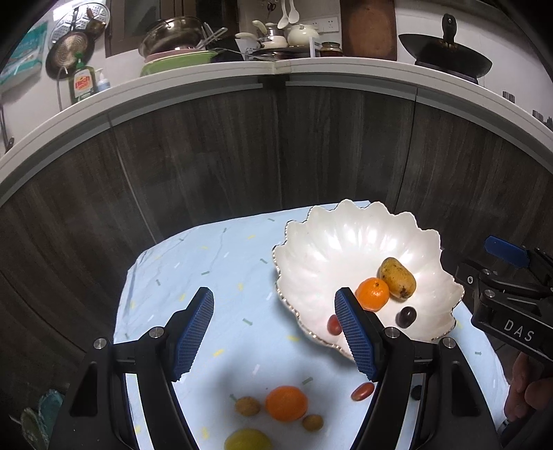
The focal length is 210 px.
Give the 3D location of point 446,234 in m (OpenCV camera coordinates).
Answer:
(0.409, 0.000, 0.382)

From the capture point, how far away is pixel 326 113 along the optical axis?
45.3cm

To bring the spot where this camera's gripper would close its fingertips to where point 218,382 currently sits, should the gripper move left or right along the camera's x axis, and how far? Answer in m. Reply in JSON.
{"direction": "left", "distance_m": 0.068}

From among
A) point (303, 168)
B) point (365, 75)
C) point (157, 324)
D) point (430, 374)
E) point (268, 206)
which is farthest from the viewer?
point (268, 206)

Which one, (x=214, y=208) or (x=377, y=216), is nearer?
(x=377, y=216)

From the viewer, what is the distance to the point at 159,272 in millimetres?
344

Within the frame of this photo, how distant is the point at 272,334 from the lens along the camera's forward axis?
261 millimetres

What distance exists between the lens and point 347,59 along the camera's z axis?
0.31m

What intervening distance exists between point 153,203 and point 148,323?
0.874 feet

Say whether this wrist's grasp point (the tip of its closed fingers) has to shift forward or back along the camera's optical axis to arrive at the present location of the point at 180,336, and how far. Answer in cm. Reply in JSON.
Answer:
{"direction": "back", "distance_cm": 5.8}

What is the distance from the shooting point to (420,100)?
0.921 ft

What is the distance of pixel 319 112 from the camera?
46.5 cm

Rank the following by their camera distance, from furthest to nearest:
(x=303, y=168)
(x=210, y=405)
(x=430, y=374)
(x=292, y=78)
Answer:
(x=303, y=168), (x=292, y=78), (x=210, y=405), (x=430, y=374)

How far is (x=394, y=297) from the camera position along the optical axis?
0.902 feet

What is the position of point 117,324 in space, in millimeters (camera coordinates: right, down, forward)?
(-257, 147, 254)

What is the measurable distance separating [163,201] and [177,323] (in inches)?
16.82

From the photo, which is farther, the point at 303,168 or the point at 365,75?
the point at 303,168

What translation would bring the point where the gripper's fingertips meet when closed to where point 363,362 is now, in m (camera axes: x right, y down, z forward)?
(0.037, 0.017, -0.061)

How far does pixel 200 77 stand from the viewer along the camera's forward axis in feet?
1.10

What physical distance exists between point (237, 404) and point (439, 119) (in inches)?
21.98

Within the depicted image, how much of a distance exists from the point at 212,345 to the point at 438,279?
34.7 centimetres

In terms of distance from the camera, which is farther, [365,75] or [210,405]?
[365,75]

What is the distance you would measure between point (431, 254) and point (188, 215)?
20.93 inches

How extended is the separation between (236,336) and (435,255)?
13.08 inches

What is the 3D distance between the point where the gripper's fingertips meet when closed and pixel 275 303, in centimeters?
18.0

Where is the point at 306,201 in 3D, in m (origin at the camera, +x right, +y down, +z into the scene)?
(0.104, -0.106, 0.675)

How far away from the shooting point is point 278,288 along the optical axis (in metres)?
0.23
